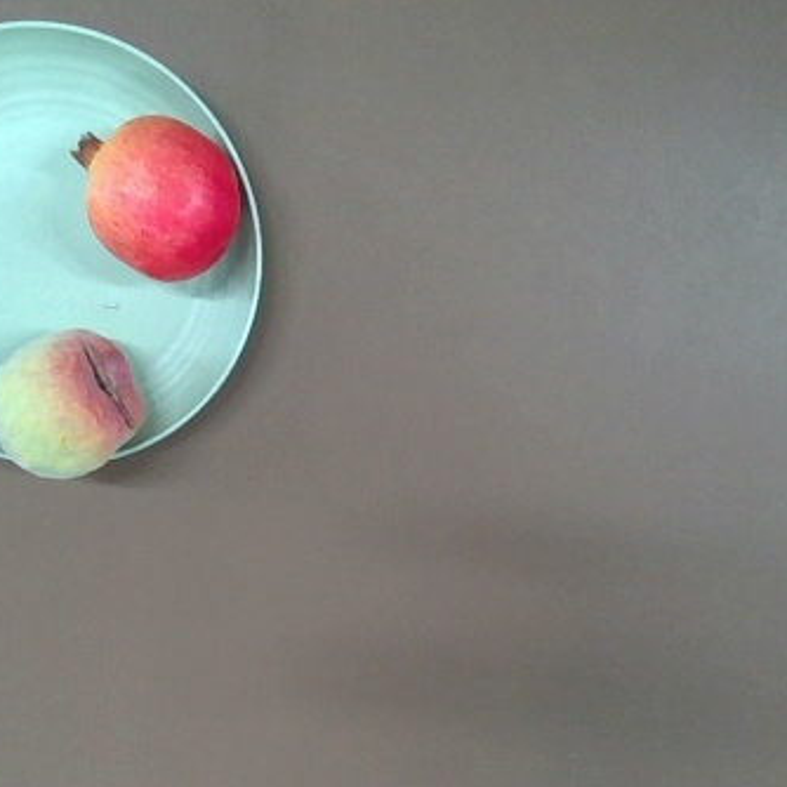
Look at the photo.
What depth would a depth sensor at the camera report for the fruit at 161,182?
About 42.9 centimeters
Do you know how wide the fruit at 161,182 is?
About 7.5 centimeters
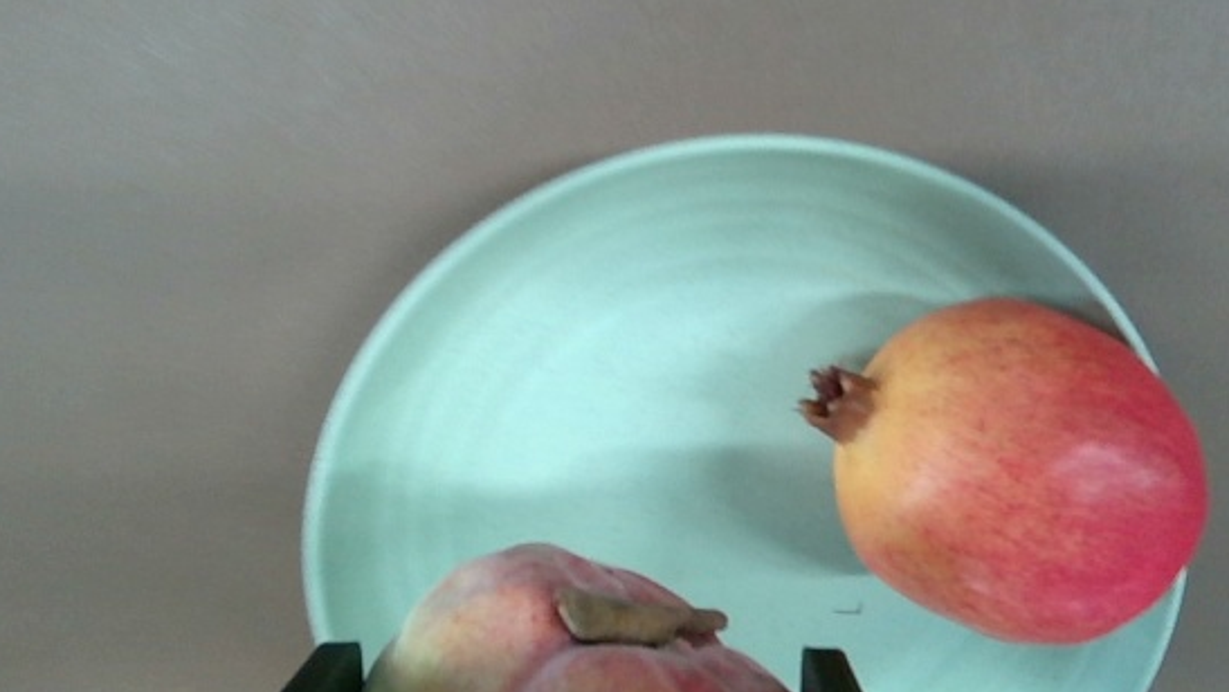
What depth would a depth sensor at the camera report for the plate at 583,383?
About 22.5 centimeters
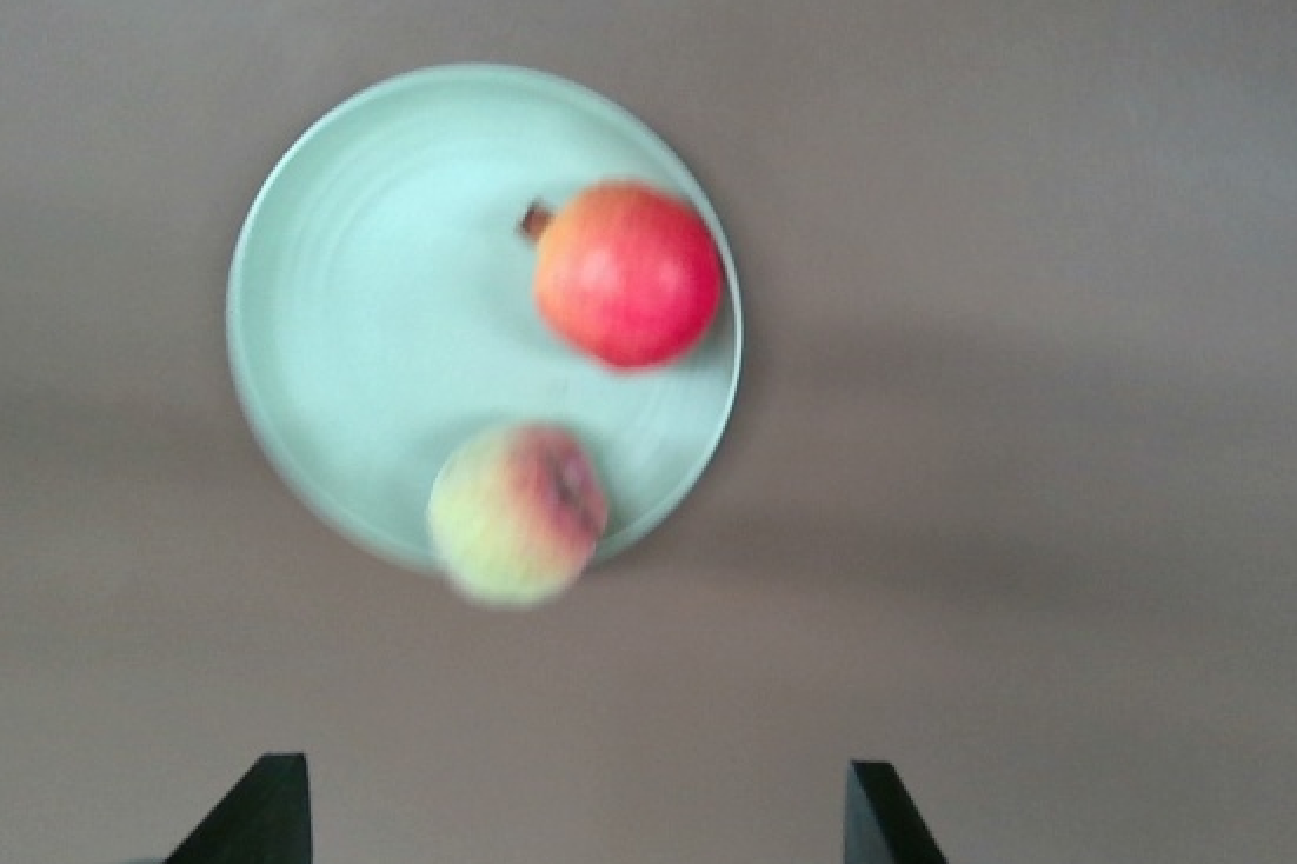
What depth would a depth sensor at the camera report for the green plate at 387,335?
About 41.3 centimeters
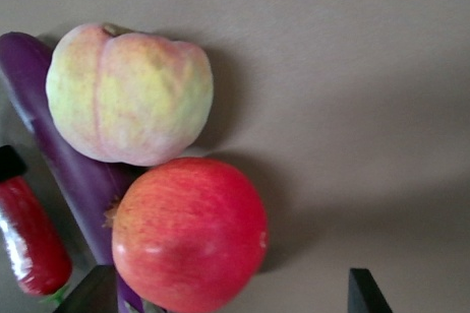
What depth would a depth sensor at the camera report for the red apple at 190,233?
About 17.5 centimeters
